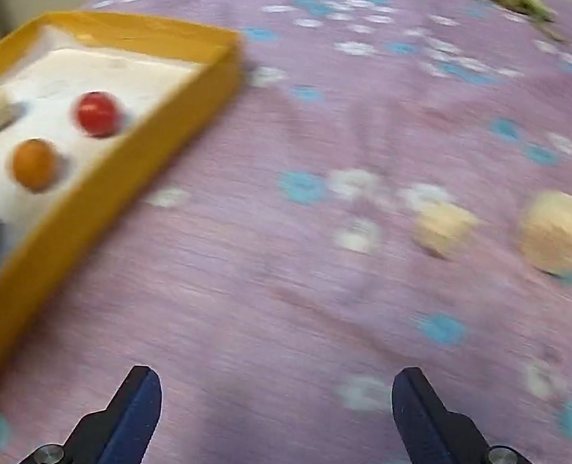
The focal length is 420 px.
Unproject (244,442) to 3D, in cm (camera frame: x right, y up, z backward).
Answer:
(-1.5, -8.0, -14.3)

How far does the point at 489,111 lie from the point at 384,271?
163 millimetres

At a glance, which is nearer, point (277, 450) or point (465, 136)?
point (277, 450)

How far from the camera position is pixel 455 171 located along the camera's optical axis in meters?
0.225

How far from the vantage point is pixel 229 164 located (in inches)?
9.17

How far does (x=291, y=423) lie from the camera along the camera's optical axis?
0.484ft

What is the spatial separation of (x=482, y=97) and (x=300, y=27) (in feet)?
0.554

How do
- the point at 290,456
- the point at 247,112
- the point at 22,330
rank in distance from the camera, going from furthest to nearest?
the point at 247,112, the point at 22,330, the point at 290,456

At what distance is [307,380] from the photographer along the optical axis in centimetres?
15.8

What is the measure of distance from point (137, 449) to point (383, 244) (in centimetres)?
14.5

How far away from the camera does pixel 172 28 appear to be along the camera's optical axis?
0.905 ft

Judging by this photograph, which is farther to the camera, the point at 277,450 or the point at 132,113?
the point at 132,113

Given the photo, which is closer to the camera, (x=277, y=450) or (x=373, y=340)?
(x=277, y=450)

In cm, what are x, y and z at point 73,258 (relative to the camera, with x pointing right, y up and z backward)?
(-10.3, -1.1, -18.3)

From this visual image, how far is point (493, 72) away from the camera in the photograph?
0.300m

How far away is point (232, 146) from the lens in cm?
24.2

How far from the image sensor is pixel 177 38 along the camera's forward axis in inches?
11.04

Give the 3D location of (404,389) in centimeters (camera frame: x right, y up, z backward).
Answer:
(3.2, -4.2, -10.3)

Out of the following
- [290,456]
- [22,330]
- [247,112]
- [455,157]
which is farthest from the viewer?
[247,112]

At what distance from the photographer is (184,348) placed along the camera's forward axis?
167mm

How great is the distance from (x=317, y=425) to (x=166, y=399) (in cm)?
6.1

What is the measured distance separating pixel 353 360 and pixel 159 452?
3.40 inches

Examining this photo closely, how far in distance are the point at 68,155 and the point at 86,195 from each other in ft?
0.286
